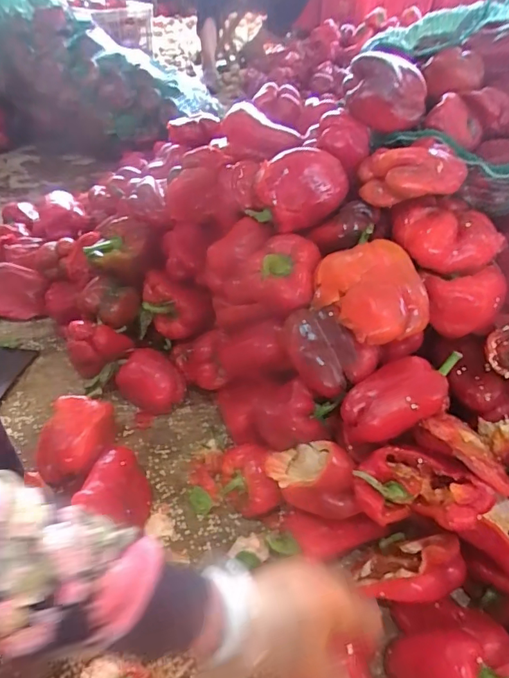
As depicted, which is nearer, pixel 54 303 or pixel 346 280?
pixel 346 280

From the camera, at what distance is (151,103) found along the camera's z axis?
4.878 feet

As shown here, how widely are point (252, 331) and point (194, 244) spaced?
0.17 meters

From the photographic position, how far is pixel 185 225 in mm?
747

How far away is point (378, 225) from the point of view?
64.3cm

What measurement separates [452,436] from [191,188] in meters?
0.49

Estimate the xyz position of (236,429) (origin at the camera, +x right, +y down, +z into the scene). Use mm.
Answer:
(-24, 119, 638)

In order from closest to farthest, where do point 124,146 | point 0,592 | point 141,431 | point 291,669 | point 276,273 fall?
point 0,592 < point 291,669 < point 276,273 < point 141,431 < point 124,146

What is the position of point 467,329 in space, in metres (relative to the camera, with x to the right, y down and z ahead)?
(0.255, -0.011, 0.584)

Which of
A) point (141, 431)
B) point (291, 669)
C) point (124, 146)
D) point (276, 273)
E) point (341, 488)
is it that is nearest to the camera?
point (291, 669)

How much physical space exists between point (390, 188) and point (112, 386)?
489mm

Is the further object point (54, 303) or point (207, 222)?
point (54, 303)

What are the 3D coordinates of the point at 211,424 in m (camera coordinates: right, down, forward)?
(-0.064, 0.125, 0.719)

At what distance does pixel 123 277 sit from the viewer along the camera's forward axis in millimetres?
804

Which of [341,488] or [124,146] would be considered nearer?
[341,488]

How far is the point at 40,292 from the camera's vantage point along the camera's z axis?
2.833 feet

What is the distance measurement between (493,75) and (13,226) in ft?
3.12

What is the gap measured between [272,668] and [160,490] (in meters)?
0.32

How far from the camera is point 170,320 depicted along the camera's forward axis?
2.448 ft

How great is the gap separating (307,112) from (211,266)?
37.5cm

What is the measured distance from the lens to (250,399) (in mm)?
635

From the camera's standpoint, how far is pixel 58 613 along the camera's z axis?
291mm

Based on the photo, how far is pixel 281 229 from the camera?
0.63 meters
